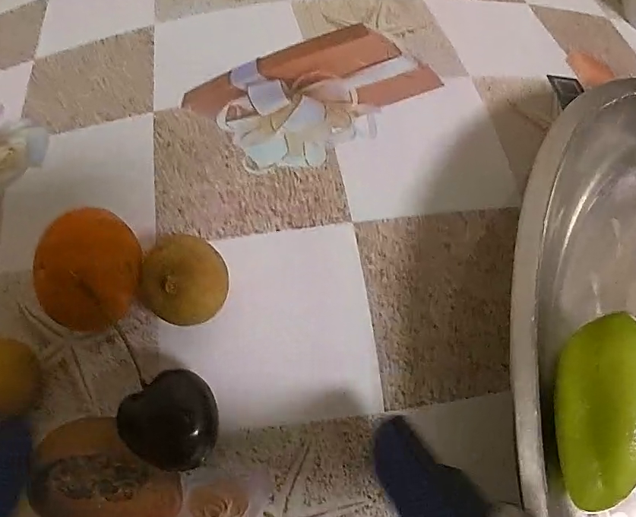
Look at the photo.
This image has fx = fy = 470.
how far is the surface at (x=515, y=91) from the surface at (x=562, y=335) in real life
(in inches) Roughly 4.1 inches.
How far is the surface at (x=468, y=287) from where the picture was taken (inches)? Roughly 5.8 inches.
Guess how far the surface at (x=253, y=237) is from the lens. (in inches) Roughly 6.0 inches.
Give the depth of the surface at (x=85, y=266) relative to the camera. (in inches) Roughly 4.6 inches.
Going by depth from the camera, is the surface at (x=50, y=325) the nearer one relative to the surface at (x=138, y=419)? No.
